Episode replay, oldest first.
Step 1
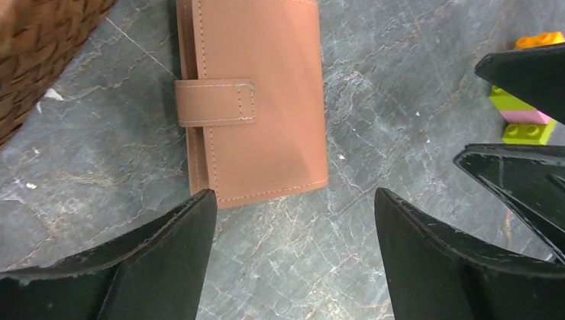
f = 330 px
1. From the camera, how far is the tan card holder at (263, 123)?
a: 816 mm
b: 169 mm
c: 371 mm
b
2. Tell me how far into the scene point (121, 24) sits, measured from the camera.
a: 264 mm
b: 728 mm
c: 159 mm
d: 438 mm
c
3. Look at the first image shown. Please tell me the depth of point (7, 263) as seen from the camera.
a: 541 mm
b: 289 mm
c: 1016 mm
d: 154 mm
d
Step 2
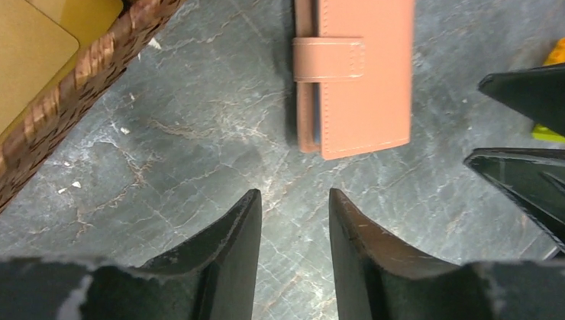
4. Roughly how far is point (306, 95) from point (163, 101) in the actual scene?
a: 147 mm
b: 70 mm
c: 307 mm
b
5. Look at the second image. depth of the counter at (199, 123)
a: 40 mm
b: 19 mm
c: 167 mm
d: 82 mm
c
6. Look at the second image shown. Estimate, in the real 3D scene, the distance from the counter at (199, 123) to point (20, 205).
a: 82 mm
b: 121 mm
a
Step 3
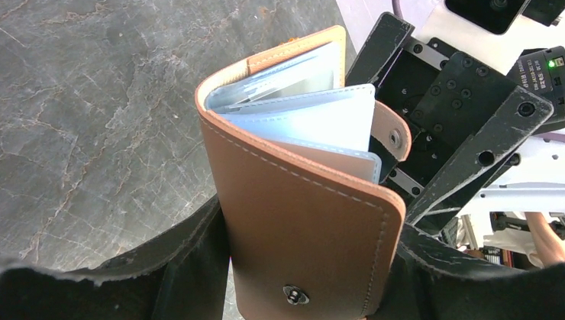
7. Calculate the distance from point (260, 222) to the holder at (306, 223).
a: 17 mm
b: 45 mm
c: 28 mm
a
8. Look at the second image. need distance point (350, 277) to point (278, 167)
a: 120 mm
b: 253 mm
a
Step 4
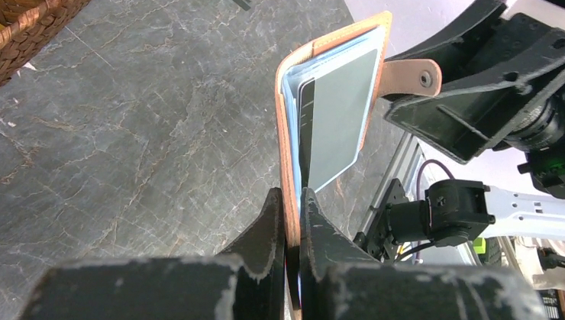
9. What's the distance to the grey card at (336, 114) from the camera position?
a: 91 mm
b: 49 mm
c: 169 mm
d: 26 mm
c
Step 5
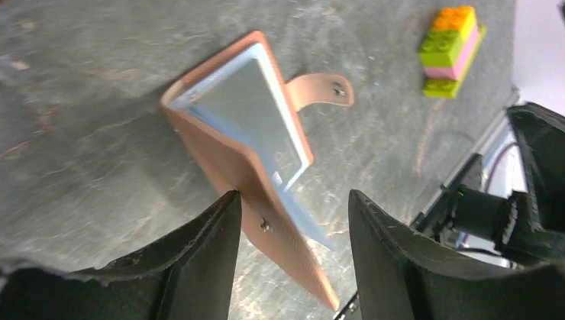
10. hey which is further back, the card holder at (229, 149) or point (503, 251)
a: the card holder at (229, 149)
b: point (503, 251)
b
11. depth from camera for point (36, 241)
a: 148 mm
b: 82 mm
a
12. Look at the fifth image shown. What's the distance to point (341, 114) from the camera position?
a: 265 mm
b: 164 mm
a
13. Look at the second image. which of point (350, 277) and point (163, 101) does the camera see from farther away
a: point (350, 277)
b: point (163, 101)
b
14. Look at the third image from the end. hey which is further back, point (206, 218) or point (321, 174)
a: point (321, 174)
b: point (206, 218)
b
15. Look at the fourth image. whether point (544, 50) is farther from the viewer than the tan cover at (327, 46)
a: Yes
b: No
a
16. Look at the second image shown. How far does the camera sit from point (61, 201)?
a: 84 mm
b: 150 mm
b
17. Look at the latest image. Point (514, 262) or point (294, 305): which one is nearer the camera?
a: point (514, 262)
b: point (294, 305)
b
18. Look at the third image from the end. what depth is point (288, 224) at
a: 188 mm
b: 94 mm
b
